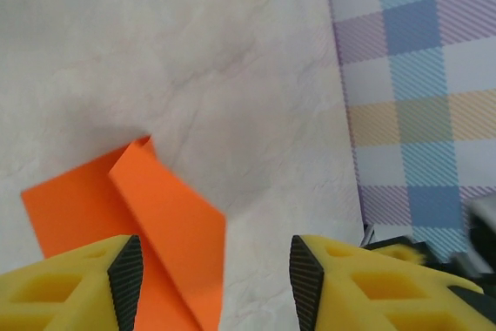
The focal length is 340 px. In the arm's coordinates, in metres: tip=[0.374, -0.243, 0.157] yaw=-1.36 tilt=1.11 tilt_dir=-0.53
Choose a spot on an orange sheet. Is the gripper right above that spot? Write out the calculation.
Orange sheet: pixel (117, 205)
Where the gripper would land: (8, 237)
Offset right in the image ≈ 0.063 m
Offset up in the image ≈ 0.017 m
Image right, in the arm's axes = (cos(yaw), sin(yaw)) = (cos(-1.36), sin(-1.36)) = (0.209, -0.978)
Image up, in the arm's axes = (-sin(yaw), cos(yaw)) = (0.978, 0.209)
Move = offset right * image right + offset up * image up = 0.063 * (0.209, -0.978) + 0.017 * (0.978, 0.209) = (0.030, -0.058) m
New position = tip + move = (0.374, -0.243) + (0.030, -0.058) = (0.404, -0.301) m
Distance to move = sqrt(0.030^2 + (-0.058)^2) = 0.065 m
Lined up (within 0.02 m)? 0.065 >= 0.02, so no
